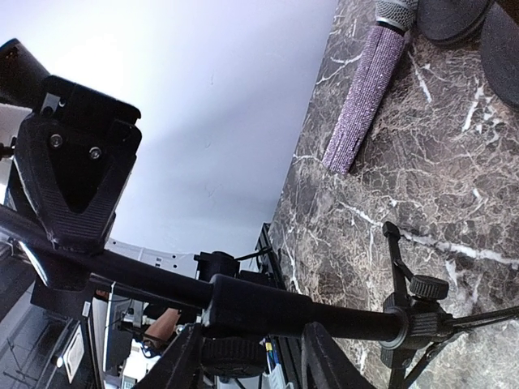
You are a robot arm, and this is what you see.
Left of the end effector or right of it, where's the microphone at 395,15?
Right.
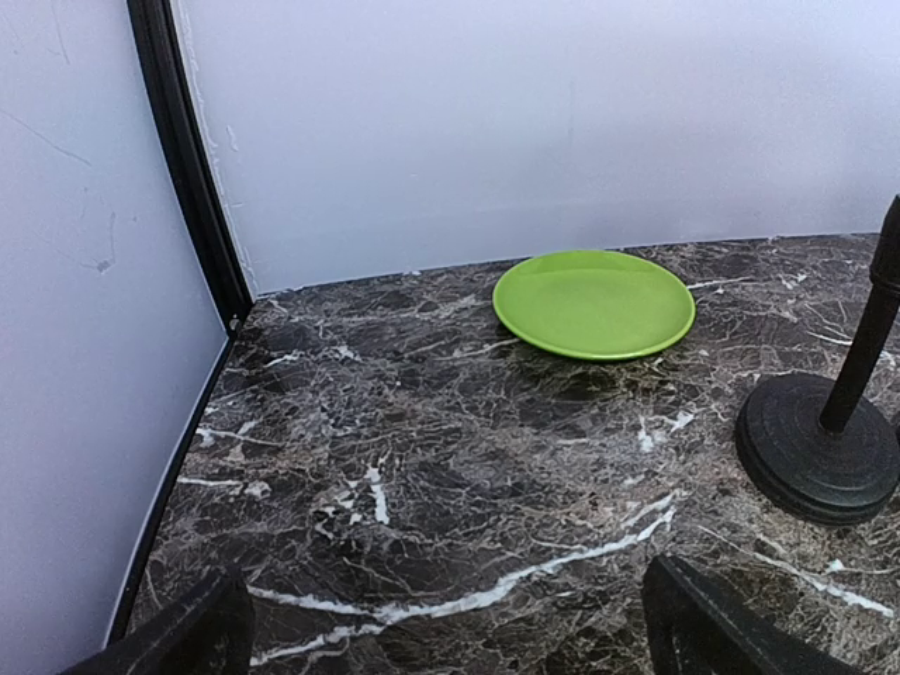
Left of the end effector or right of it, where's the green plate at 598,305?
Right.
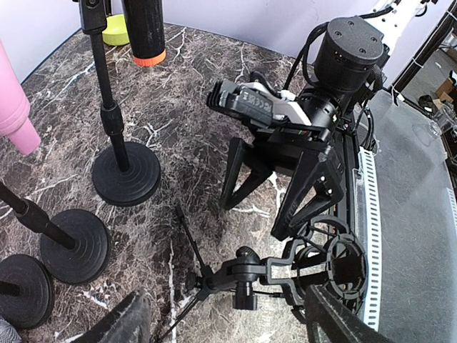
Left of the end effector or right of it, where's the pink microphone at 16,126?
Left.
